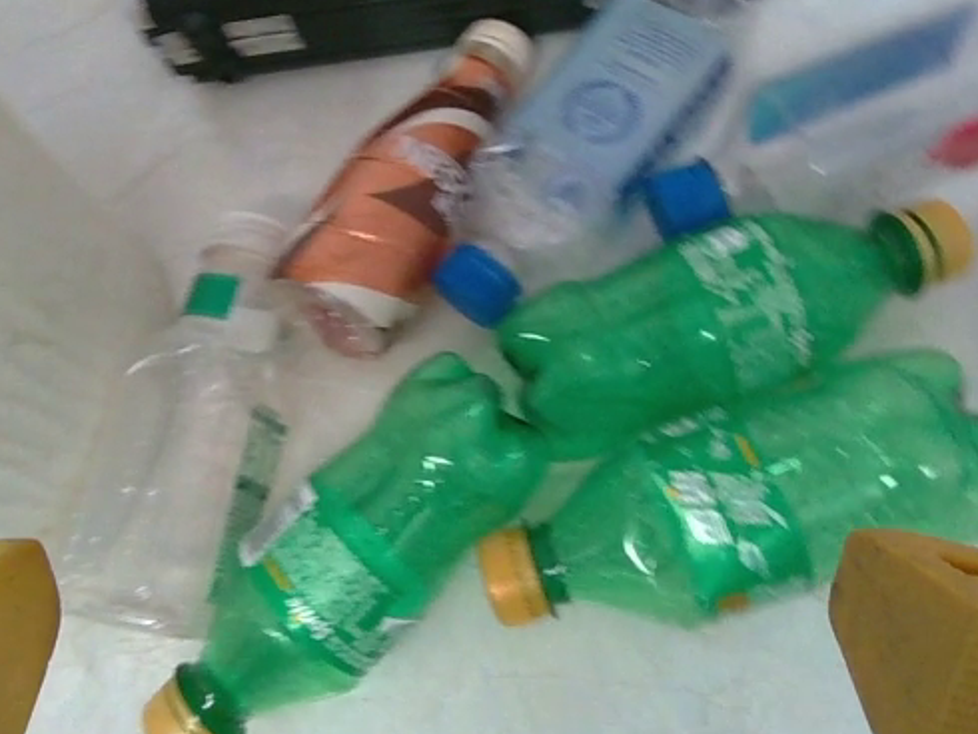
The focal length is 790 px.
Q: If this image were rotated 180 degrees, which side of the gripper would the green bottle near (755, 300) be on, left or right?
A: left
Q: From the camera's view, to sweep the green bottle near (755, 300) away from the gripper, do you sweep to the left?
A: no
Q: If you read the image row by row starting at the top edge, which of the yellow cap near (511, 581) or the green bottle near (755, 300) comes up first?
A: the green bottle
